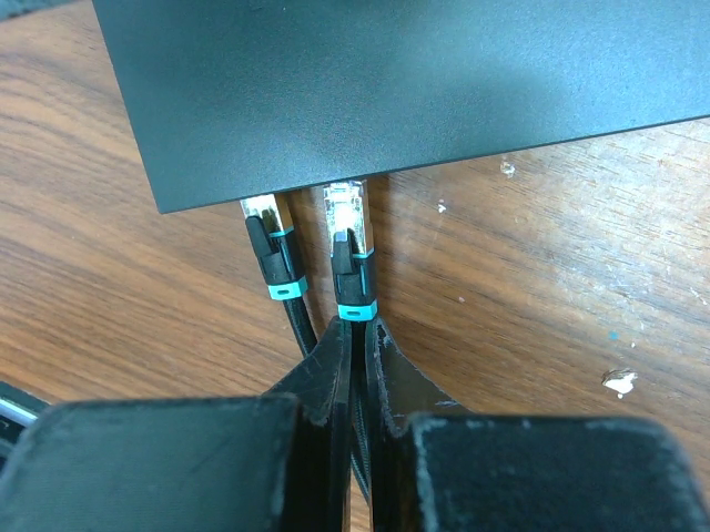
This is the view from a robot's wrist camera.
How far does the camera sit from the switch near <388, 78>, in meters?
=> about 0.099 m
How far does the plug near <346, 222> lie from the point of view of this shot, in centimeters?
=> about 12.8 cm
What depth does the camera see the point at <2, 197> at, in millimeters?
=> about 177 mm
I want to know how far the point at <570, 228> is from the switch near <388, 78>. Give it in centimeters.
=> about 6.8 cm
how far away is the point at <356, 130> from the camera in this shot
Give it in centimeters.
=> about 10.5 cm
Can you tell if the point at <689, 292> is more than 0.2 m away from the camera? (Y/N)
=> N
